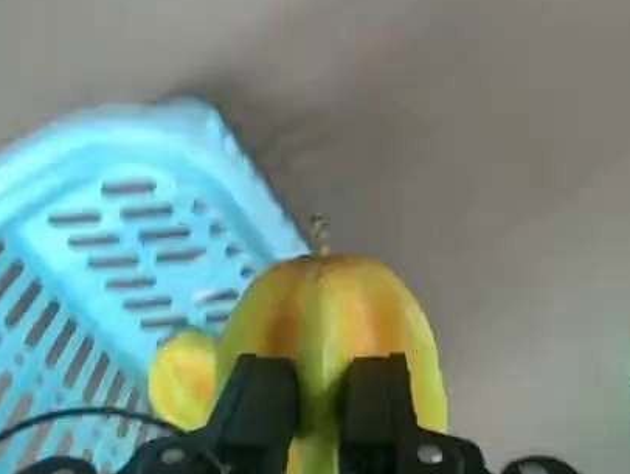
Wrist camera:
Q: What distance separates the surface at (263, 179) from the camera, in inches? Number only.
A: 17
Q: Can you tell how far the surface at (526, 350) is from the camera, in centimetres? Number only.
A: 54
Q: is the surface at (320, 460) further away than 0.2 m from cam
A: No
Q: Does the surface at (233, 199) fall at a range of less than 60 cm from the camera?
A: Yes
